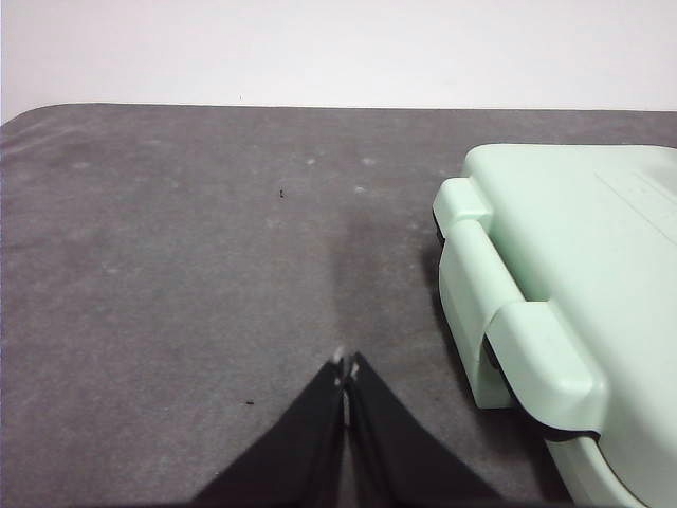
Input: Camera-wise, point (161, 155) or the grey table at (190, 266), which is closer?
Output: grey table at (190, 266)
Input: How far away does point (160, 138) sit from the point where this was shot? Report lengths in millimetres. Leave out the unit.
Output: 563
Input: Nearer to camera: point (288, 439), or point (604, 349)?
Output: point (288, 439)
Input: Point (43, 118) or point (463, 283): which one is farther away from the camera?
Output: point (43, 118)
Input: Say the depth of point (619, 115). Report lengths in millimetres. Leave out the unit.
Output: 686
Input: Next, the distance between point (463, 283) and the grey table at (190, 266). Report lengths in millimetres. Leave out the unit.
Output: 202
